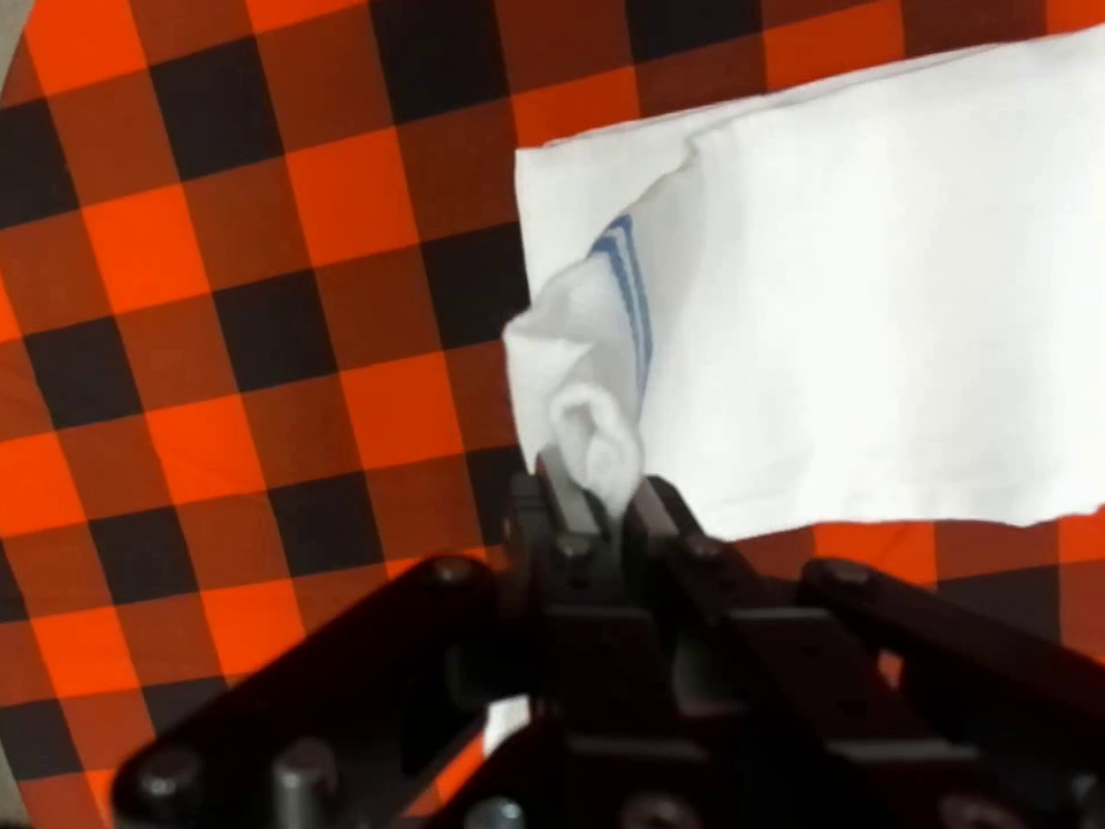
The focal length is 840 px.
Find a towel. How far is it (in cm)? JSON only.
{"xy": [818, 337], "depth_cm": 28.5}
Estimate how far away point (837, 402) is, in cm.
28.9
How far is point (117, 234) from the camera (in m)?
0.320
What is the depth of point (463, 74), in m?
0.286
